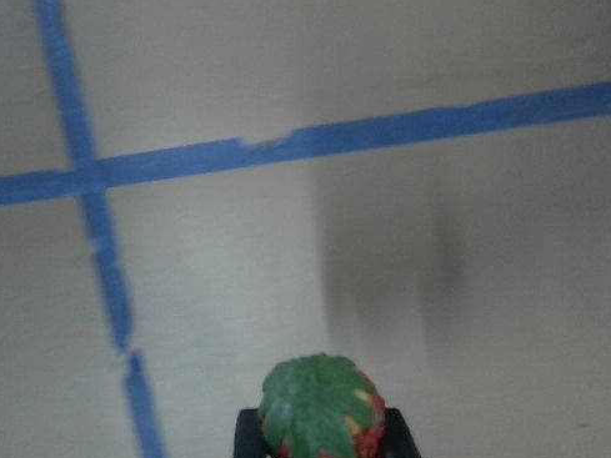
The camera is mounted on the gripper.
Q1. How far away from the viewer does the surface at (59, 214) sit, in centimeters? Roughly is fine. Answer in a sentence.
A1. From the lens, the surface at (59, 214) is about 20 cm away.

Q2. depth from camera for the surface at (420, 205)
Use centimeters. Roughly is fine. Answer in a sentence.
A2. The surface at (420, 205) has a depth from the camera of 19 cm.

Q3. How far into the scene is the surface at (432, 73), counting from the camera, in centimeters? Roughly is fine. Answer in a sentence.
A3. The surface at (432, 73) has a depth from the camera of 18 cm.

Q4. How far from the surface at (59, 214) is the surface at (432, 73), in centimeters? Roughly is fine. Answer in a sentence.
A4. A straight line from the surface at (432, 73) to the surface at (59, 214) would be 13 cm long.

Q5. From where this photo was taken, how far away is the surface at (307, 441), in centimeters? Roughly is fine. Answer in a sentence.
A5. In camera coordinates, the surface at (307, 441) has a depth of 13 cm.

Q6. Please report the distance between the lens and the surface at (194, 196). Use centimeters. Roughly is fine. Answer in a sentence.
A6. From the viewpoint of this photo, the surface at (194, 196) is 19 cm away.

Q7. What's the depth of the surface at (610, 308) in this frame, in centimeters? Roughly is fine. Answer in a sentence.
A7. The camera is separated from the surface at (610, 308) by 19 cm.

